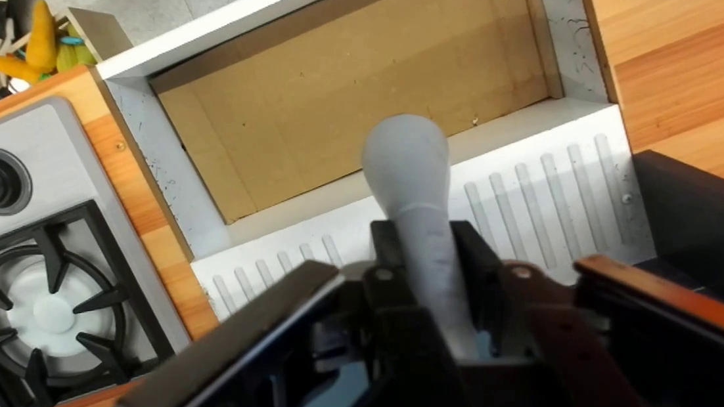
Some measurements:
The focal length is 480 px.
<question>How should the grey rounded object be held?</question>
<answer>Grip its narrower part firmly but gently.</answer>
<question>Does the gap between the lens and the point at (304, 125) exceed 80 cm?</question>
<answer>No.</answer>
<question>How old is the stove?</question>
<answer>Can't tell from the photo.</answer>
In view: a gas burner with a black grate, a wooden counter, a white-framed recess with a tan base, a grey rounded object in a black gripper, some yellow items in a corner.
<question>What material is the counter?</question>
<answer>Wood</answer>
